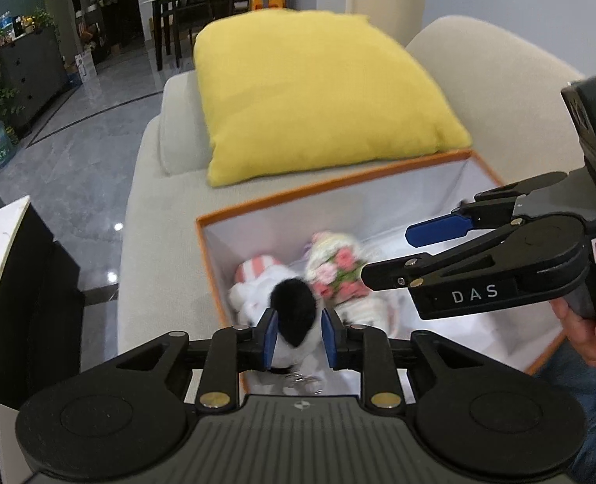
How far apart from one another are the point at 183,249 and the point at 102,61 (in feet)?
13.76

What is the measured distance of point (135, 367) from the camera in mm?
74

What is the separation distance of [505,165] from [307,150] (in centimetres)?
33.9

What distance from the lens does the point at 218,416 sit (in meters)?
0.06

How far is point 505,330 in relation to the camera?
0.26m

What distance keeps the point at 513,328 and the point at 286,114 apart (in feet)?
1.30

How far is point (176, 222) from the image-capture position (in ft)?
1.30

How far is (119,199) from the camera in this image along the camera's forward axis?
3.585 ft

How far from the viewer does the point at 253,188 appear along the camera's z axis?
0.41 meters

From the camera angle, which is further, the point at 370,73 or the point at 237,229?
the point at 370,73

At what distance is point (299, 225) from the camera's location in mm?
276

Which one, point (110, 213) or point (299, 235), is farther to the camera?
point (110, 213)

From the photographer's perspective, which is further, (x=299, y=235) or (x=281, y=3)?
(x=281, y=3)

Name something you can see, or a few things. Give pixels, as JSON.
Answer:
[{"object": "black-eared plush", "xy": [290, 309]}]

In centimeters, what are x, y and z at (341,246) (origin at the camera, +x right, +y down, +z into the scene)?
(3.8, 0.4, 25.8)

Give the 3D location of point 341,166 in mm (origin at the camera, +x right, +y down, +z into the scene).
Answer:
(66, -114, 431)

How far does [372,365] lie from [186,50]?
10.369 ft

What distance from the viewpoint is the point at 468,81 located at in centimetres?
43.6
